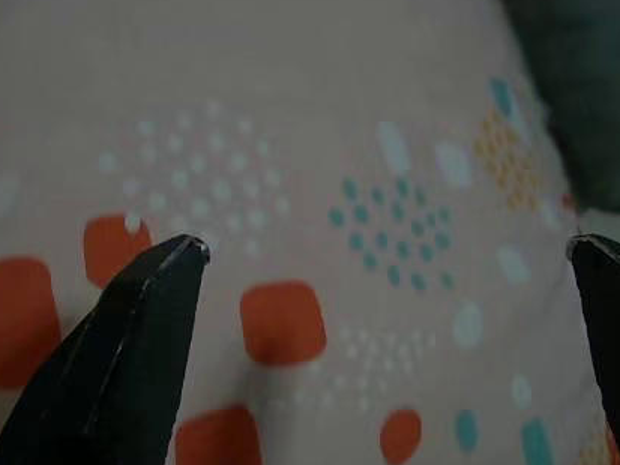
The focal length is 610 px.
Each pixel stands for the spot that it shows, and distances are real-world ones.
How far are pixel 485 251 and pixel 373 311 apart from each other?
80 mm

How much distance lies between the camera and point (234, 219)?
22.4 centimetres

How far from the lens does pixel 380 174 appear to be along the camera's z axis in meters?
0.268

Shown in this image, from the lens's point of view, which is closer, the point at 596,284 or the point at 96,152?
the point at 596,284

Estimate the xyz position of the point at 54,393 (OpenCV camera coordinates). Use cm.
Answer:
(-2.9, 1.9, 7.3)

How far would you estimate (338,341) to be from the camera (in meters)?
0.227

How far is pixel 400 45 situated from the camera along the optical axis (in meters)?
0.314

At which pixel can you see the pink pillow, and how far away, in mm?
(311,132), 257 mm

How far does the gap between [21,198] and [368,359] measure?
131mm

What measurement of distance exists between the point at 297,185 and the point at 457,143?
10.6 centimetres

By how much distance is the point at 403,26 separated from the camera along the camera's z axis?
1.055 feet

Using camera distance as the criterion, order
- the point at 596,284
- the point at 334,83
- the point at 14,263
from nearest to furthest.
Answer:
the point at 596,284
the point at 14,263
the point at 334,83

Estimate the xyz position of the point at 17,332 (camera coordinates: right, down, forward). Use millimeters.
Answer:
(-83, 28, 181)

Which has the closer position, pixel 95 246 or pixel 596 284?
pixel 596 284

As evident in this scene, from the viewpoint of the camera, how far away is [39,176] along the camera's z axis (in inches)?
7.86

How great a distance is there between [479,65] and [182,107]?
0.199 meters

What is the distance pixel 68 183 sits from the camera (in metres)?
0.202

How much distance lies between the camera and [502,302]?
282 millimetres
